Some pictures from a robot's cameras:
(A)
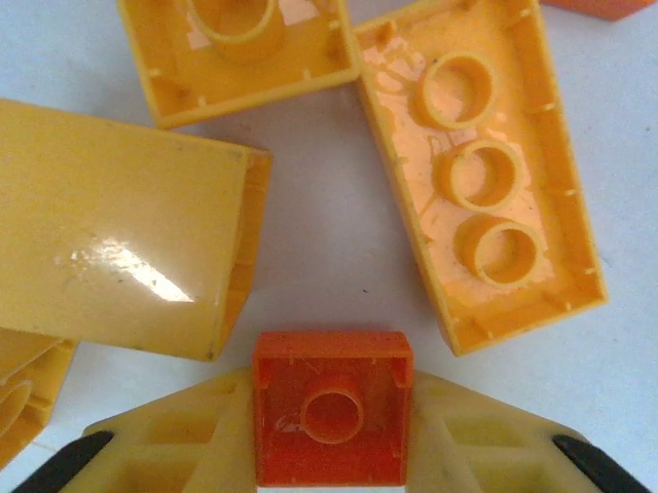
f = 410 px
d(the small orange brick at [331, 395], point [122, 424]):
4 cm
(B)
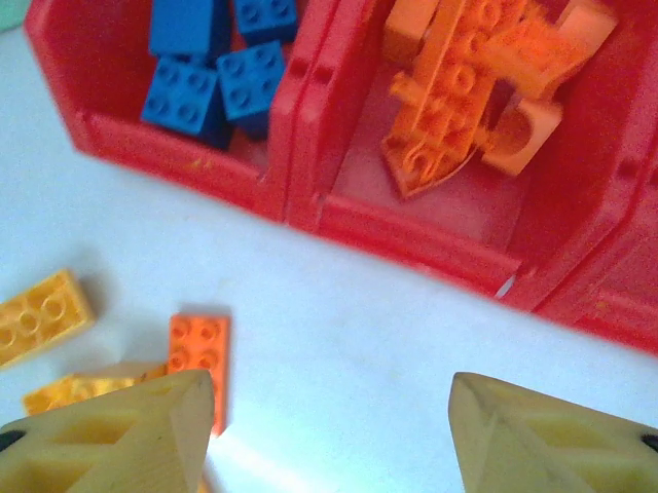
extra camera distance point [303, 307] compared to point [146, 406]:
15 cm
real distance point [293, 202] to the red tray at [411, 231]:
5 cm
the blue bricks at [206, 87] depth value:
19 cm
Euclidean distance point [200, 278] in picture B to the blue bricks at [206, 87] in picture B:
10 cm
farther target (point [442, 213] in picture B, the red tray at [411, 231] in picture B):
point [442, 213] in picture B
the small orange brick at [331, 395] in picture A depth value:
9 cm
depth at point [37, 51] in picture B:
17 cm
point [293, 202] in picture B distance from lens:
18 cm
